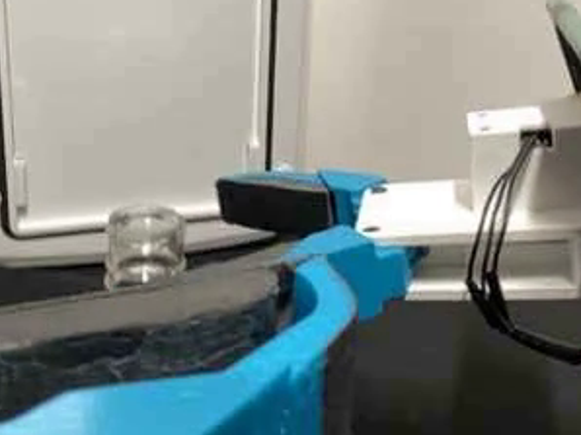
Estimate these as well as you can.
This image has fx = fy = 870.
[request] Distance of the spot at pixel x=92, y=211 from camera < 28 centimeters?
[reply] no
[request] Which has the larger depth value, the spot at pixel x=275, y=102 or the spot at pixel x=336, y=119?
[reply] the spot at pixel x=336, y=119
[request] From the camera, how far is the spot at pixel x=30, y=59?
[reply] about 61.1 centimeters
